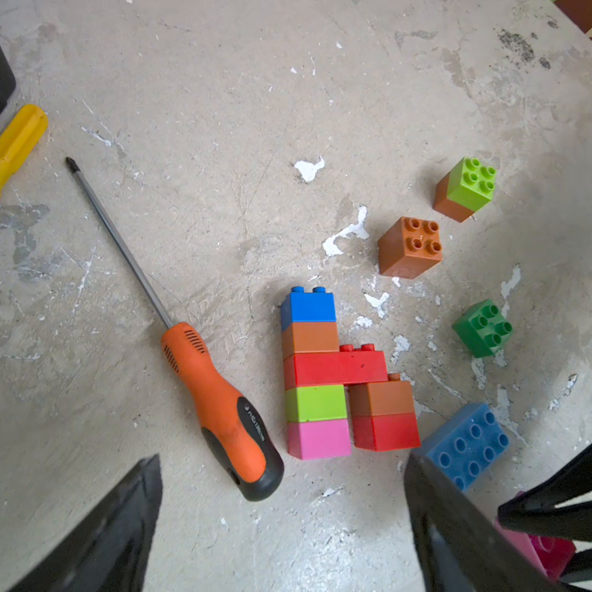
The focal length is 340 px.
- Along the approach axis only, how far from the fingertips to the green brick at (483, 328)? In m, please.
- Looks like 0.163 m.
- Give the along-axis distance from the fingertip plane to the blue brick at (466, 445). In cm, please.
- Still 9.7 cm.
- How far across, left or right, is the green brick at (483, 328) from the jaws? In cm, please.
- Looks like 15.6 cm right.
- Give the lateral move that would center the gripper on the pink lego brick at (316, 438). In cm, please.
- 1.7 cm right, approximately.
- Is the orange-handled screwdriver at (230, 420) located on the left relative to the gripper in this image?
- yes
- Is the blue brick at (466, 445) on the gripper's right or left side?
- Right!
